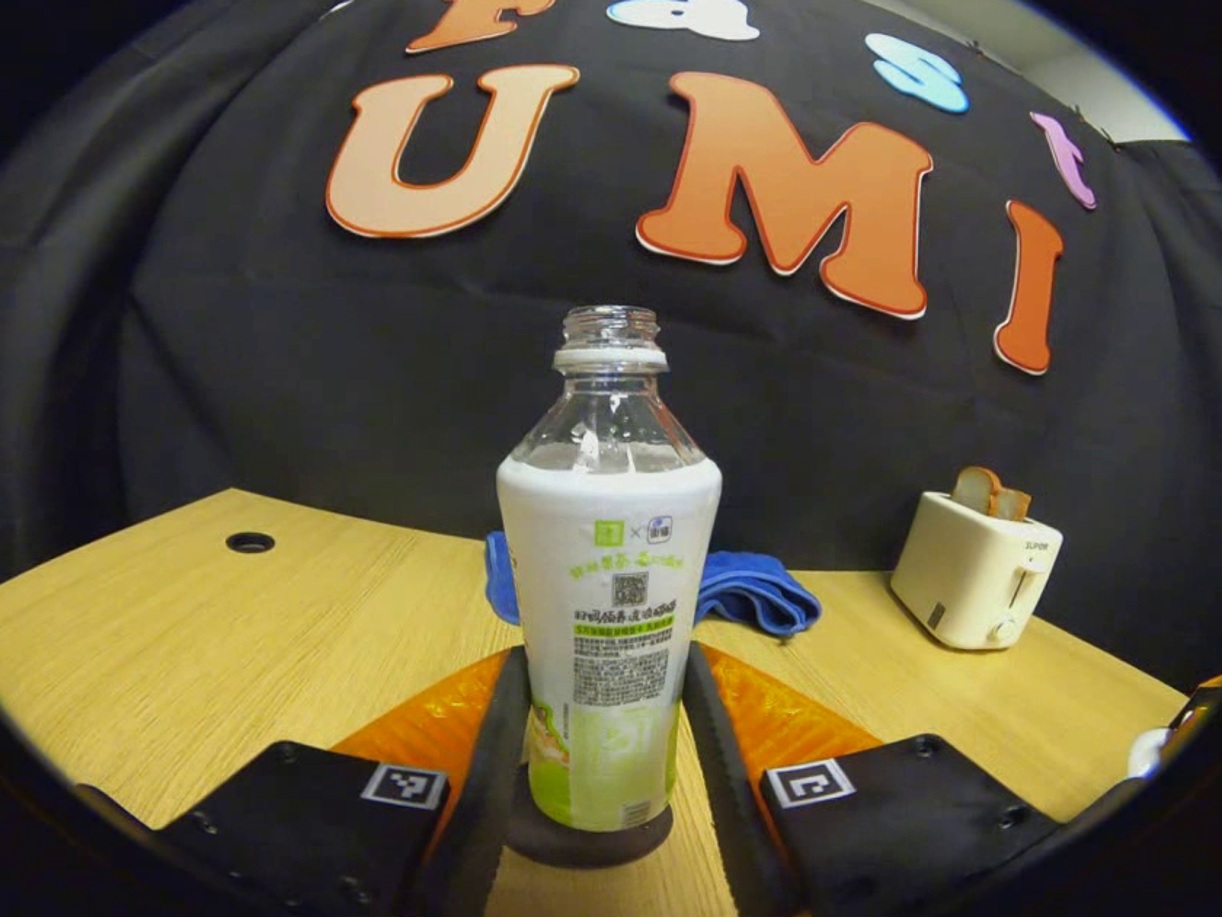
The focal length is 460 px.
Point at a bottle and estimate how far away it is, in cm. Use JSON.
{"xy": [605, 476], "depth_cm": 9.4}
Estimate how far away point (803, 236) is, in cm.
43.2
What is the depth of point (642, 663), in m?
0.105
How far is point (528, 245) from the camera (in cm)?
44.3
